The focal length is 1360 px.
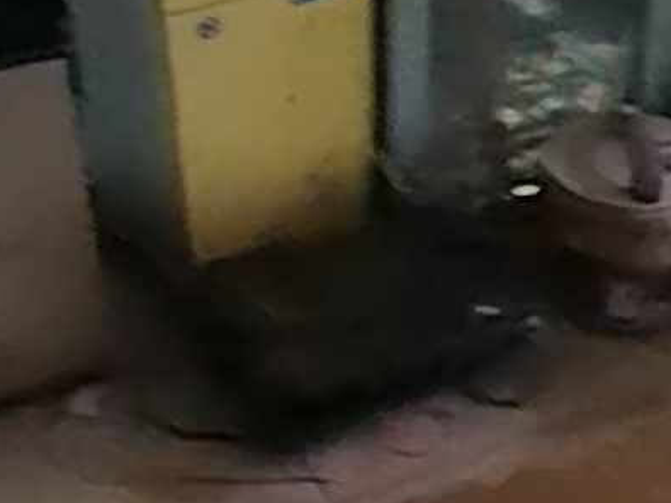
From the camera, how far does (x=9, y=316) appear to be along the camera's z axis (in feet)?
4.88

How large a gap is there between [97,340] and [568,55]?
841mm

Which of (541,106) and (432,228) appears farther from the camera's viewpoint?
(541,106)

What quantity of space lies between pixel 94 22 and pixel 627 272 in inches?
28.83

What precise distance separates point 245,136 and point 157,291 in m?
0.23

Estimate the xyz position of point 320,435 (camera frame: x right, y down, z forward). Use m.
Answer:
(-0.019, 0.228, 1.674)

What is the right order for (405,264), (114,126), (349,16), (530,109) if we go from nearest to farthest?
(114,126) < (349,16) < (405,264) < (530,109)

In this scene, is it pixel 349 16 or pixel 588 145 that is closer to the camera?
pixel 349 16

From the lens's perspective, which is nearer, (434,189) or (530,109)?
(434,189)

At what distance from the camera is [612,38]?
2045mm

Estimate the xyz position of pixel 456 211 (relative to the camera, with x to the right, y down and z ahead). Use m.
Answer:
(0.154, -0.051, 1.743)

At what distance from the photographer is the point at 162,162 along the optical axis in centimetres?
145.7

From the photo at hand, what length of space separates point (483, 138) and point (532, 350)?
0.27 metres

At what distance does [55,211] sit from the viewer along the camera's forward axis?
1425 mm

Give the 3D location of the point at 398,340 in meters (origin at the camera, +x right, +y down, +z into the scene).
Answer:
(0.084, 0.120, 1.828)

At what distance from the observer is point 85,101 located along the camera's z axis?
132.4 cm

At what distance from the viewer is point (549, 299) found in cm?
167.9

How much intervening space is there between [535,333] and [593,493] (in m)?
1.20

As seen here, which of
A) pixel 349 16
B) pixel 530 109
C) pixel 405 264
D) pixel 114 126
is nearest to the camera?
pixel 114 126

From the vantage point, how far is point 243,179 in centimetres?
174.3

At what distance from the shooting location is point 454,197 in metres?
1.73

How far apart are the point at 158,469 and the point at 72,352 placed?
0.575 ft

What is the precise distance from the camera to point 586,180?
1721 mm
